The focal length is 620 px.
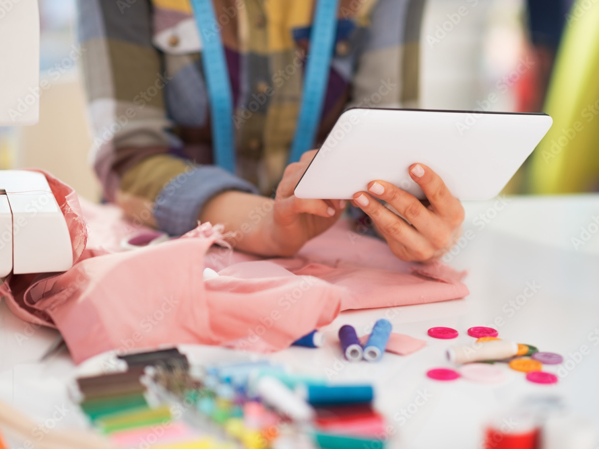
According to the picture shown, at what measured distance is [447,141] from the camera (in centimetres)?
51

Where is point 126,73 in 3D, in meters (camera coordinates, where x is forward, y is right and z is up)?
(0.84, -0.23, 0.20)

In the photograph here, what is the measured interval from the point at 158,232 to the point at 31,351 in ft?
0.93

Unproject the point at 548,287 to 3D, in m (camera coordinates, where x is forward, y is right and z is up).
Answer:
(0.63, 0.26, -0.06)

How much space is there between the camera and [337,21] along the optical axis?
895 millimetres

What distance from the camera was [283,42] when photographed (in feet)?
2.96

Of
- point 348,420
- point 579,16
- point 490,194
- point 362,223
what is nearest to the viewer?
point 348,420

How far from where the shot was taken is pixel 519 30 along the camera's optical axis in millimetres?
2275

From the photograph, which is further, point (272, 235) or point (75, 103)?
point (75, 103)

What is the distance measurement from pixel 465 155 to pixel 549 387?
0.21m

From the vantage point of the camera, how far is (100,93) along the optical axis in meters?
0.85

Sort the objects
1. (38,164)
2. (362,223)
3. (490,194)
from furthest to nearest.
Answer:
(38,164), (362,223), (490,194)

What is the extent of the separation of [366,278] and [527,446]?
0.96 ft

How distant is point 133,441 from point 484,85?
234 centimetres

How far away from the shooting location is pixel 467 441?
34 cm

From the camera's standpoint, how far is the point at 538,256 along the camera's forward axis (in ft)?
2.46

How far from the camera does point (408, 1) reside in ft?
3.05

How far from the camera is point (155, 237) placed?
27.1 inches

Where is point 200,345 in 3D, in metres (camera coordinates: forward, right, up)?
(0.43, -0.07, -0.08)

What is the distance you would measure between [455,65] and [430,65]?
10 centimetres

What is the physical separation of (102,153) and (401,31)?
1.55 feet

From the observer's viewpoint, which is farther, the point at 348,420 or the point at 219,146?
the point at 219,146

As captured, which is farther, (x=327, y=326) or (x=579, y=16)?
(x=579, y=16)
